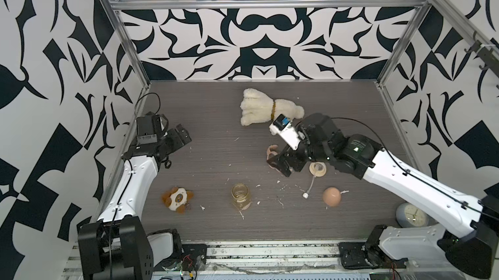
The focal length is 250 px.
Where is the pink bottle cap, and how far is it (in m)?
(331, 196), 0.841 m
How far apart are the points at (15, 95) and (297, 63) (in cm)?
99.8
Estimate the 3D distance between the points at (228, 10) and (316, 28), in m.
0.376
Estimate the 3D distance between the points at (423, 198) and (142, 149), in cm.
59.4
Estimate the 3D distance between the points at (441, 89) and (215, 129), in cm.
86.1
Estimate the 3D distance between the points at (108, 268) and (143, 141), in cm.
30.2
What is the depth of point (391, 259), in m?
0.634
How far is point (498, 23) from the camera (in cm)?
70.4
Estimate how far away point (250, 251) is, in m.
0.770
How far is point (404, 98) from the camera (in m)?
1.124
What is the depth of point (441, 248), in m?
0.478
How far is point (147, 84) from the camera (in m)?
1.247
